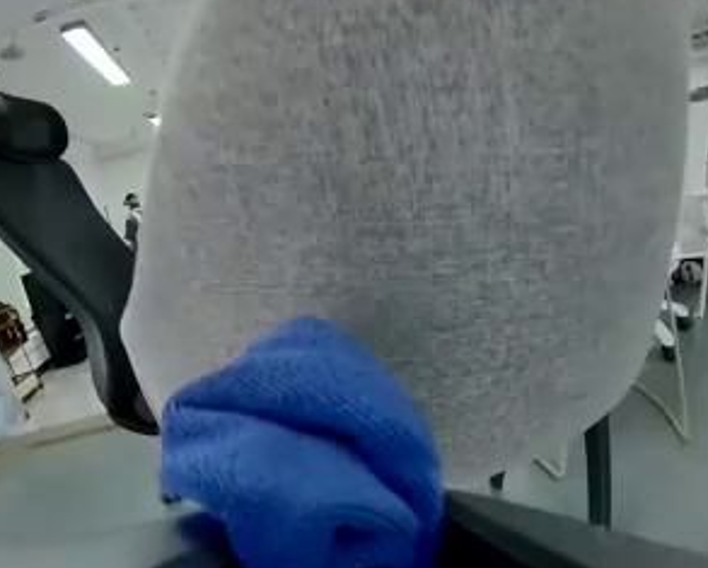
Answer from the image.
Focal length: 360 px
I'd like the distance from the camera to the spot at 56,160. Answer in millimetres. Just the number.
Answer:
767
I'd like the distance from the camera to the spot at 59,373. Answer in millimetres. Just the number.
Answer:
3129
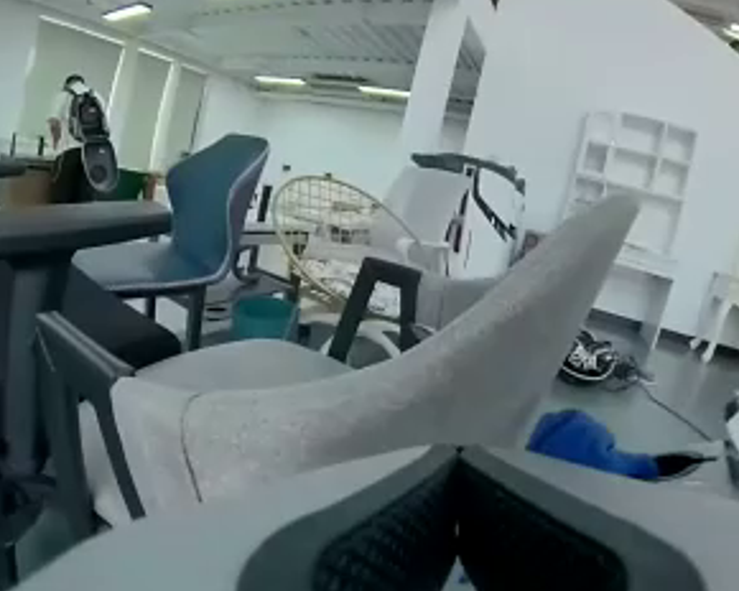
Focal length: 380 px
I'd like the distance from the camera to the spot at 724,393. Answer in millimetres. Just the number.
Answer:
1777
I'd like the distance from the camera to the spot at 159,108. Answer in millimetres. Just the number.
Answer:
5631
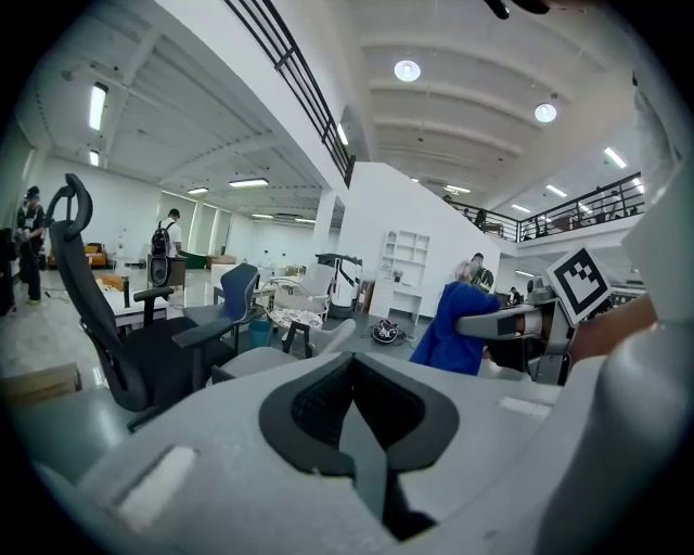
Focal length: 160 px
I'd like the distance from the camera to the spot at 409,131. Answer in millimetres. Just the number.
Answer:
4367
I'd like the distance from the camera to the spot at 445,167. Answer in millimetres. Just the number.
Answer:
5701
